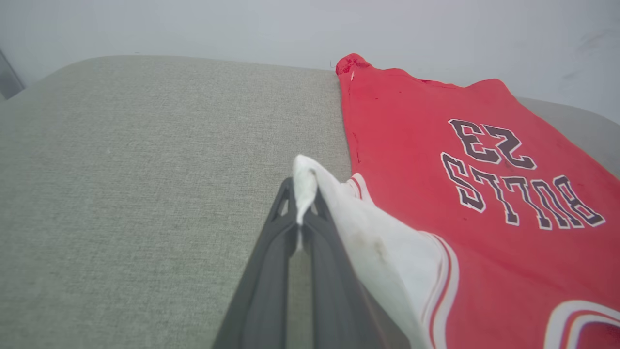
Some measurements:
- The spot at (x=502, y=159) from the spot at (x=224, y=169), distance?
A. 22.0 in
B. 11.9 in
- B
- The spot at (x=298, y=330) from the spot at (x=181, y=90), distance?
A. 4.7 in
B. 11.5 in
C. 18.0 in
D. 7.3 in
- B
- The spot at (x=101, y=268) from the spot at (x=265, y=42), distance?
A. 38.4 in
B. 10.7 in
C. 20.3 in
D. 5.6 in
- C
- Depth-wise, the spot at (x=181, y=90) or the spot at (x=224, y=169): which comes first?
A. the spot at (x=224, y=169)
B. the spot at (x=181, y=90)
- A
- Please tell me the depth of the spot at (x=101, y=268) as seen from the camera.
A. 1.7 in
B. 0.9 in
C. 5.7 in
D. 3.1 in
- C
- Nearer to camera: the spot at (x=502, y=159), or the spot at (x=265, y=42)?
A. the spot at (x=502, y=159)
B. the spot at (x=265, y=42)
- A
